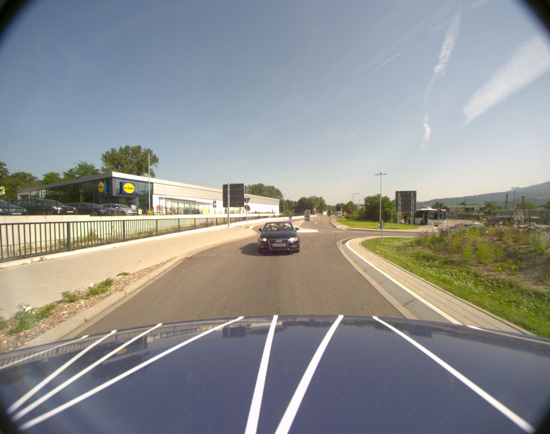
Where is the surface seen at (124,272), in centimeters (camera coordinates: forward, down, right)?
(596, 164, -469)

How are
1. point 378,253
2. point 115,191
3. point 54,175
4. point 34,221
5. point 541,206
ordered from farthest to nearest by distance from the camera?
point 54,175 > point 541,206 > point 115,191 > point 34,221 > point 378,253

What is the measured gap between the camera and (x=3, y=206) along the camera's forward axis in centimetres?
1163

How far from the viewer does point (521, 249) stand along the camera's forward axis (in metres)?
5.78

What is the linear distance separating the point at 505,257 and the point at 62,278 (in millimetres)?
12608

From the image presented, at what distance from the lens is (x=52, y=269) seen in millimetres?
6090

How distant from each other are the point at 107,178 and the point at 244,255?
35.2 meters

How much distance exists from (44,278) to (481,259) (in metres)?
12.2

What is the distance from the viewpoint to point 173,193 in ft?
133

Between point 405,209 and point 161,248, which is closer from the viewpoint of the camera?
point 161,248

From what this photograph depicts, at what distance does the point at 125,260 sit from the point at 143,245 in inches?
146

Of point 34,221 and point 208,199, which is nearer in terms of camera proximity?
point 34,221

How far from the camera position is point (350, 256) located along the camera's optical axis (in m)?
7.55

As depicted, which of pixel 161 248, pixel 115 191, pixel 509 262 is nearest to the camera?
pixel 509 262

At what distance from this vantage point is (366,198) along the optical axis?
48933mm

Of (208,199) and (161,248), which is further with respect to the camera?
(208,199)

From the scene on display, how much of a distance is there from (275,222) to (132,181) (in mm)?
27780

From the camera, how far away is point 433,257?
287 inches

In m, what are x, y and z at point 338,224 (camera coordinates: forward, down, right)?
(42.32, 1.12, 13.75)

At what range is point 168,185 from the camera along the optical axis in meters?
39.5

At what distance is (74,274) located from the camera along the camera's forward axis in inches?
225

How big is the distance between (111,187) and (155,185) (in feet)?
23.0

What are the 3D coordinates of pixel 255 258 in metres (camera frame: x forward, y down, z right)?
(8.09, 1.63, -0.86)
